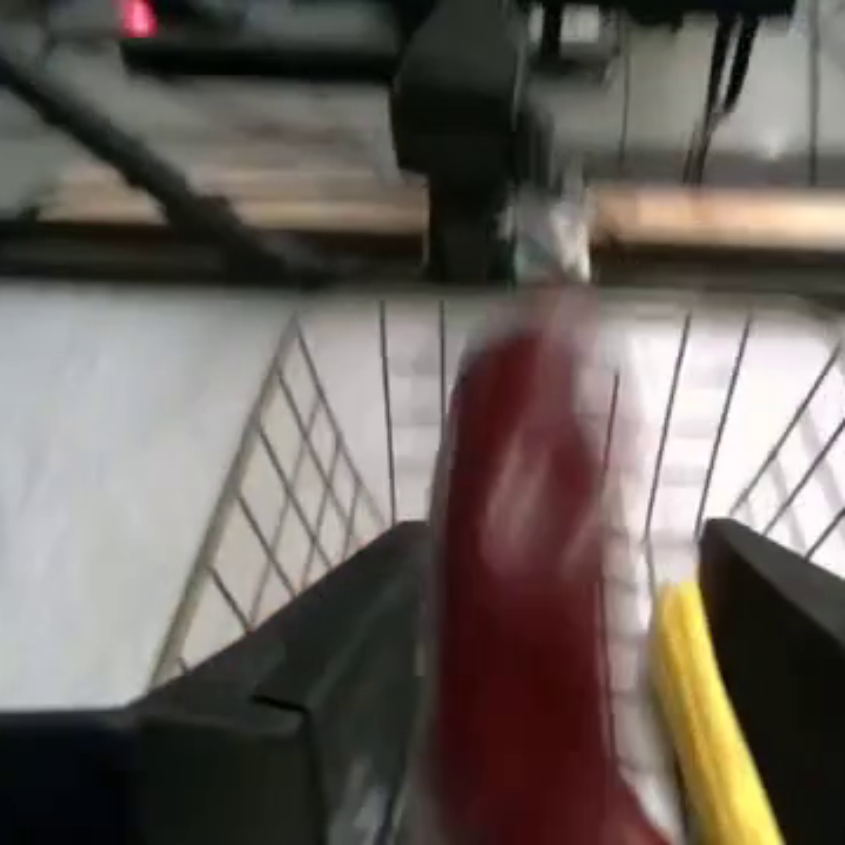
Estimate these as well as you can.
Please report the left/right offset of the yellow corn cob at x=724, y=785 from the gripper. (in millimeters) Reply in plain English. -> The lateral move that lines the hand up with the yellow corn cob at x=724, y=785 is 73 millimeters right.
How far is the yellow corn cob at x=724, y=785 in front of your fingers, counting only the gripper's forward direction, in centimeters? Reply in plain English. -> The fingertips would draw level with the yellow corn cob at x=724, y=785 after a forward move of 10.9 centimeters.
